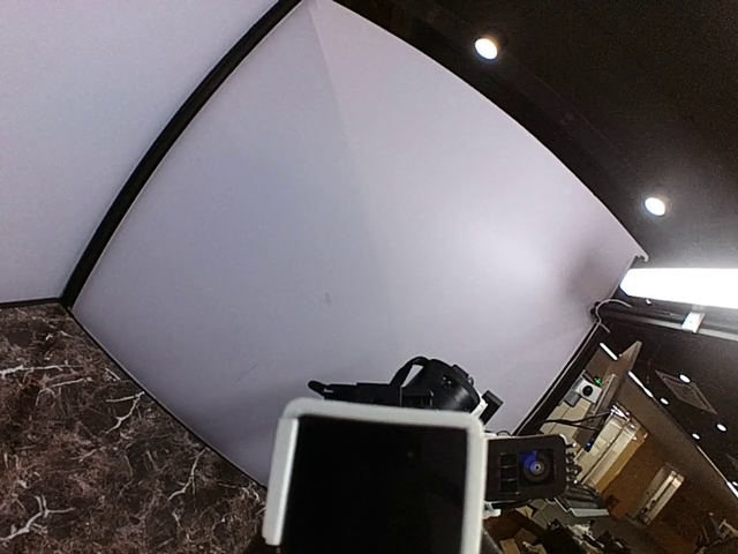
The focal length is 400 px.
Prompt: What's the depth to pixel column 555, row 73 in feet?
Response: 6.7

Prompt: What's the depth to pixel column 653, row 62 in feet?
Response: 4.7

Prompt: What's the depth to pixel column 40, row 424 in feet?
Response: 1.4

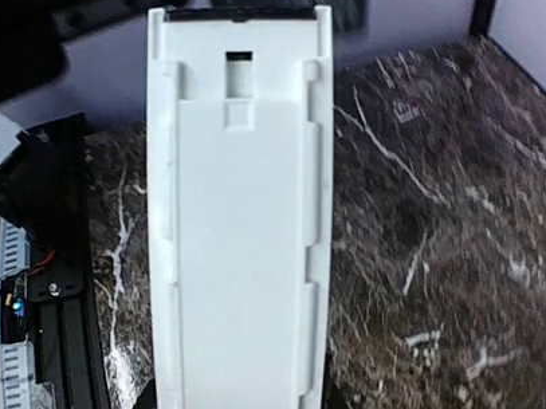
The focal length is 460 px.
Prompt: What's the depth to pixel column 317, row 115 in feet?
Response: 0.2

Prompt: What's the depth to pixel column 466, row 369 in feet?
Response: 1.4

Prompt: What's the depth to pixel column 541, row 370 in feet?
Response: 1.3

